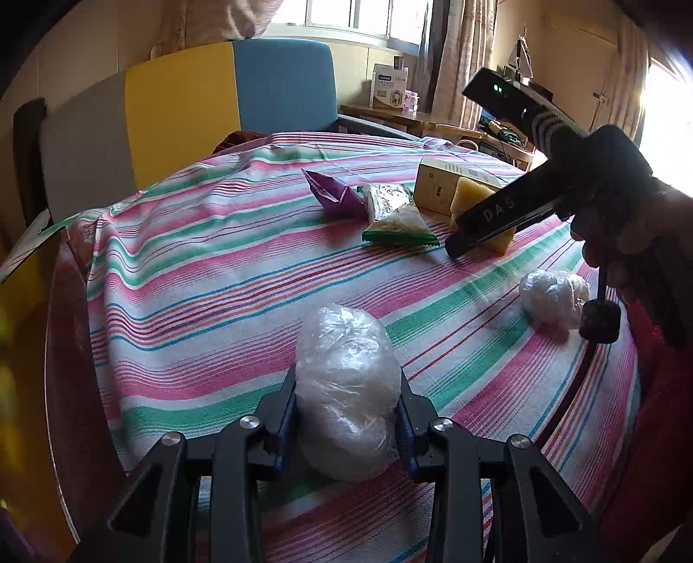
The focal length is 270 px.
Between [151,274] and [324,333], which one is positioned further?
[151,274]

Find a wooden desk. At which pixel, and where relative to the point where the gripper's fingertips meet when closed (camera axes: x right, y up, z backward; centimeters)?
(416, 124), offset (26.2, 68.4, -65.2)

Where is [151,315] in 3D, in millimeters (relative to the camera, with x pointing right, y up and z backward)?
(-128, -8, -143)

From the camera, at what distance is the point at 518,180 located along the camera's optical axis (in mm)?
111

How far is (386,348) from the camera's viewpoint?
10.5cm

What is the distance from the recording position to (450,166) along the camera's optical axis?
26.4 cm

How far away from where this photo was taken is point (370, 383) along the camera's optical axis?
0.088 metres

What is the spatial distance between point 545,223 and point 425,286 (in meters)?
0.307

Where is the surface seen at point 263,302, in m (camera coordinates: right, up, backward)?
(-0.050, 0.000, -0.159)

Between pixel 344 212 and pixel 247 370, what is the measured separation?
0.178 meters

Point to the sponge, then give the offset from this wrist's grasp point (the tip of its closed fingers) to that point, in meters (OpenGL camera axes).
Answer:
(470, 195), offset (0.113, 0.130, -0.074)

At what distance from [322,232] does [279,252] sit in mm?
47

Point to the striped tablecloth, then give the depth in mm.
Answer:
(208, 277), 171 mm

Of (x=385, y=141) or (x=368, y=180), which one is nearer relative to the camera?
(x=368, y=180)

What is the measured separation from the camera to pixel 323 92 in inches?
29.60

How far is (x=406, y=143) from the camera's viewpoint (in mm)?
519

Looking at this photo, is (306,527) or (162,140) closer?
(306,527)

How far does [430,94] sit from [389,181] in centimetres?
142.8

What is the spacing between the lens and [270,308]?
15.6cm

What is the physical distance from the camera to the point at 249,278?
0.571 ft
